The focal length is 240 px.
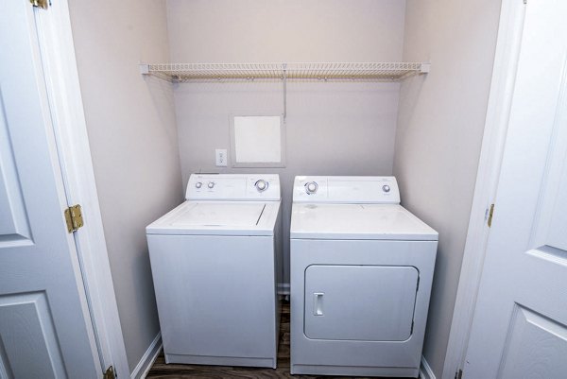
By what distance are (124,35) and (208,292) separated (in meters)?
1.52

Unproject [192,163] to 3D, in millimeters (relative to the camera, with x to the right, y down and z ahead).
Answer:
(-779, -226, 2047)

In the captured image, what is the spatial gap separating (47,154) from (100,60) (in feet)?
1.81

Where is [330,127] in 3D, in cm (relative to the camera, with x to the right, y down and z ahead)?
(38, -51, 196)

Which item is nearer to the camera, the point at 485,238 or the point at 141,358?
the point at 485,238

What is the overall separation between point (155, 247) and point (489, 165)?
1.62 m

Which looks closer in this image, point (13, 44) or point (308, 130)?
point (13, 44)

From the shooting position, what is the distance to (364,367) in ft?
4.75

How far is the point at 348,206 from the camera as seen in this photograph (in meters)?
1.68

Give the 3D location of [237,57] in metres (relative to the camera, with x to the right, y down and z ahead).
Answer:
(-0.35, -1.02, 1.85)

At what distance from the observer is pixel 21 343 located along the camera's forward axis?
1.01 m

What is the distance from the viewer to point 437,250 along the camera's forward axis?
133 centimetres

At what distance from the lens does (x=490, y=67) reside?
968 millimetres

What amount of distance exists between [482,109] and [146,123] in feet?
5.95

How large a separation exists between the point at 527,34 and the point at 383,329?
1.44 metres

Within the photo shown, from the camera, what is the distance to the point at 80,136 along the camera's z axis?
3.31 feet

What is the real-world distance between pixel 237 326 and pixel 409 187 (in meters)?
1.46

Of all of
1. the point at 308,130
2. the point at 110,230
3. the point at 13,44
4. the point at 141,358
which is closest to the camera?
the point at 13,44

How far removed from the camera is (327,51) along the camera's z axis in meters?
1.82

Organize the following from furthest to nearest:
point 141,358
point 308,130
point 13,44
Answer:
point 308,130, point 141,358, point 13,44

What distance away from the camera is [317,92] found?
189cm

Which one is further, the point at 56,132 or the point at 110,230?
the point at 110,230

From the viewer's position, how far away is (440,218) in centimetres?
132
